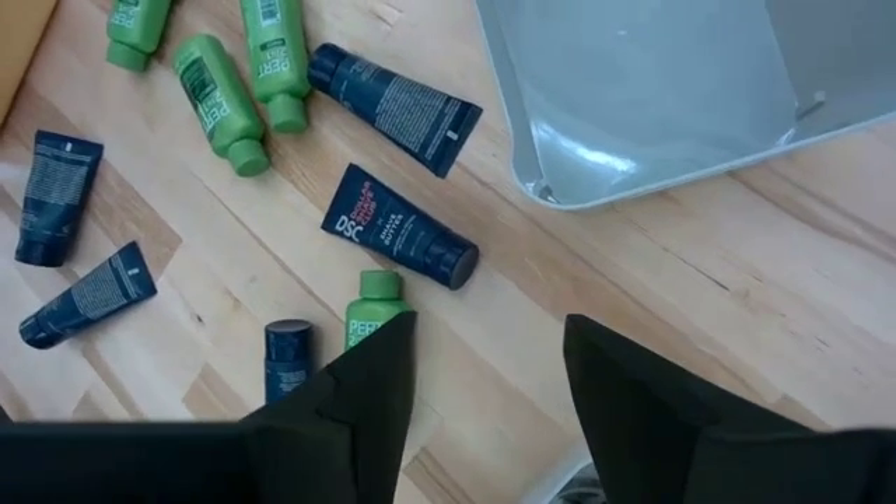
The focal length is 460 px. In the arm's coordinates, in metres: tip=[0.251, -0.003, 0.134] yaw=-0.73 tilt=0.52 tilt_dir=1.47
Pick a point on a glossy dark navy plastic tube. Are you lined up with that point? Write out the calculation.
Glossy dark navy plastic tube: at (116, 286)
Spot straight below the gripper: (557, 306)
Error right in the image ≈ -0.320 m
Error up in the image ≈ 0.009 m
Image right, in the arm's axes = (cos(yaw), sin(yaw)) = (cos(-0.73), sin(-0.73)) = (0.745, -0.667)
Image up, in the arm's axes = (-sin(yaw), cos(yaw)) = (0.667, 0.745)
Move = error right · image right + error up · image up = -0.320 · (0.745, -0.667) + 0.009 · (0.667, 0.745) = (-0.232, 0.220) m
Goal = tip + move = (0.251, -0.003) + (-0.232, 0.220) = (0.019, 0.217) m
Distance to move = √((-0.232)² + 0.220²) = 0.320 m
Lined up (within 0.02 m)? 0.320 ≥ 0.02, so no
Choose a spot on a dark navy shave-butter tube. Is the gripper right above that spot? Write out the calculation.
Dark navy shave-butter tube: at (424, 119)
Spot straight below the gripper: (557, 306)
Error right in the image ≈ -0.073 m
Error up in the image ≈ 0.107 m
Image right, in the arm's axes = (cos(yaw), sin(yaw)) = (cos(-0.73), sin(-0.73)) = (0.745, -0.667)
Image up, in the arm's axes = (-sin(yaw), cos(yaw)) = (0.667, 0.745)
Move = error right · image right + error up · image up = -0.073 · (0.745, -0.667) + 0.107 · (0.667, 0.745) = (0.017, 0.128) m
Goal = tip + move = (0.251, -0.003) + (0.017, 0.128) = (0.268, 0.125) m
Distance to move = √(0.017² + 0.128²) = 0.129 m
Lined up (within 0.02 m)? 0.129 ≥ 0.02, so no
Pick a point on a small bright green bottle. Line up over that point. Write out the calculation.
Small bright green bottle: at (371, 310)
Spot straight below the gripper: (557, 306)
Error right in the image ≈ -0.101 m
Error up in the image ≈ -0.003 m
Image right, in the arm's axes = (cos(yaw), sin(yaw)) = (cos(-0.73), sin(-0.73)) = (0.745, -0.667)
Image up, in the arm's axes = (-sin(yaw), cos(yaw)) = (0.667, 0.745)
Move = error right · image right + error up · image up = -0.101 · (0.745, -0.667) + (-0.003) · (0.667, 0.745) = (-0.077, 0.065) m
Goal = tip + move = (0.251, -0.003) + (-0.077, 0.065) = (0.174, 0.062) m
Distance to move = √((-0.077)² + 0.065²) = 0.101 m
Lined up already (within 0.02 m)? 0.101 ≥ 0.02, so no
